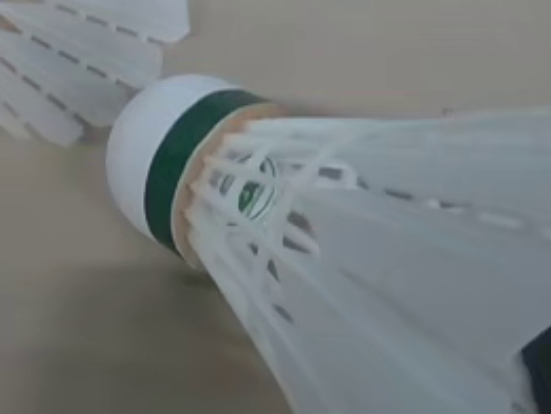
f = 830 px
Input: The white shuttlecock at [381, 288] closer than 0.04m to the lens? Yes or no?
Output: no
Input: Which would the camera see as farther away: the spot at [146, 275] or the spot at [533, 379]?
Output: spot at [146, 275]
Input: So how far away from us is the spot at [269, 360] in this picture? Answer in metres. Just the number.
Output: 0.103
Input: Depth ordering question: the spot at [387, 307] in front of the spot at [271, 127] relative to the camera? Yes or no?
Output: yes
Input: What distance separates the spot at [355, 157] from the camera? Answer in metres. Just the number.
Output: 0.103
Input: From where this photo was taken, how far away is the spot at [72, 258]? Answer in metres. Just the number.
Output: 0.134
